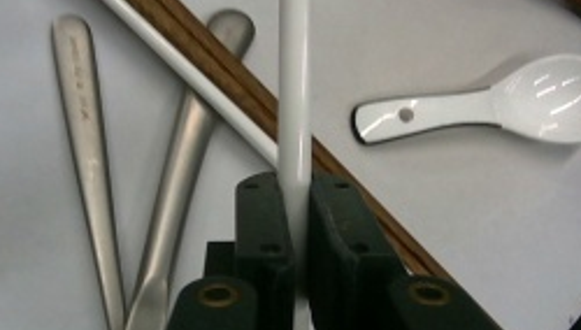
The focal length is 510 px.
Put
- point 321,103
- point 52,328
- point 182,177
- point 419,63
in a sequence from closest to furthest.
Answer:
point 52,328 → point 182,177 → point 321,103 → point 419,63

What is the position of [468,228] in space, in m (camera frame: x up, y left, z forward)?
(-0.027, -0.075, 0.220)

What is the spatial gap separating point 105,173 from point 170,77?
0.142 feet

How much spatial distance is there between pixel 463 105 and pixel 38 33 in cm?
16.7

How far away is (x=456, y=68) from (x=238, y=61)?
0.113 metres

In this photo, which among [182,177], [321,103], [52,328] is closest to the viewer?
[52,328]

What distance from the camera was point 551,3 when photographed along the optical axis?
285mm

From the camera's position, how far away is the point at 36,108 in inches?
6.17

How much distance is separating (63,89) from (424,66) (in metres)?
0.154

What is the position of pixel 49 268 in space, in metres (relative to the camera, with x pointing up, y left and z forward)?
(-0.031, 0.073, 0.146)

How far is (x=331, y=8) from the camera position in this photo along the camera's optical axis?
8.63 inches

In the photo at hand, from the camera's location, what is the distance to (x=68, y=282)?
147mm

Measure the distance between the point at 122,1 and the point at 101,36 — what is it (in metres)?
0.014

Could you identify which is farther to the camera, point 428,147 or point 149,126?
point 428,147

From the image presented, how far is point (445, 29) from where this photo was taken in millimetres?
245

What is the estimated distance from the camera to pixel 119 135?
166 millimetres

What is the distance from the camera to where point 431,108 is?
0.692ft

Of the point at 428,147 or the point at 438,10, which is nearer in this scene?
the point at 428,147

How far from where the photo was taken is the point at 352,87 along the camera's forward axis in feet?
0.700

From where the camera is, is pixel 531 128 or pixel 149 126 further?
pixel 531 128

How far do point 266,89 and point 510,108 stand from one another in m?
0.117

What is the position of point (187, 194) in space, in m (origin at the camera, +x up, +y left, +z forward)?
(-0.010, 0.035, 0.169)

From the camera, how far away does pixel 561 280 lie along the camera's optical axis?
235mm
